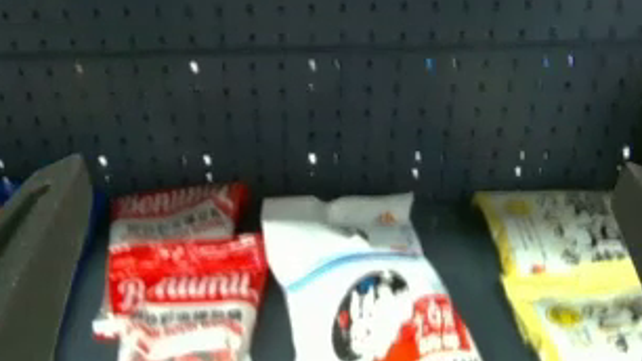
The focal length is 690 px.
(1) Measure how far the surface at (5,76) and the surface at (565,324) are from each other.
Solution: 506 millimeters
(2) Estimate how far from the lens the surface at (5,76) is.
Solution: 596 millimeters
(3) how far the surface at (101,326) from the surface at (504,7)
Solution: 414 millimeters
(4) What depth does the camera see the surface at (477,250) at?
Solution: 634 millimeters
